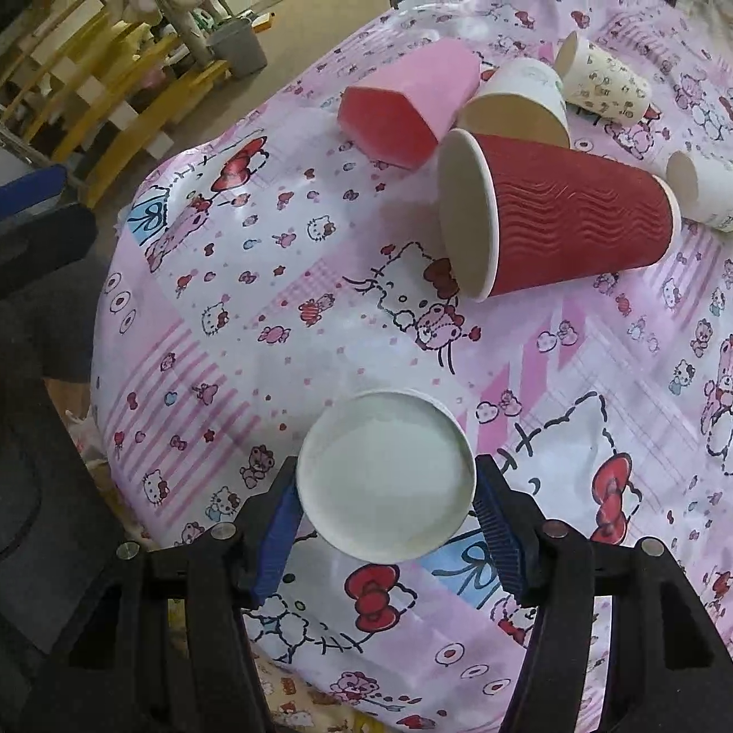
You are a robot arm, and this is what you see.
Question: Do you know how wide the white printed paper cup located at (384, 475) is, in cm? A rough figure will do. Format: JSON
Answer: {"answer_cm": 5}

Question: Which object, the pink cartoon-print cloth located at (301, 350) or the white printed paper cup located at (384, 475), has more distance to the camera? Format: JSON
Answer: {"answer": "pink cartoon-print cloth"}

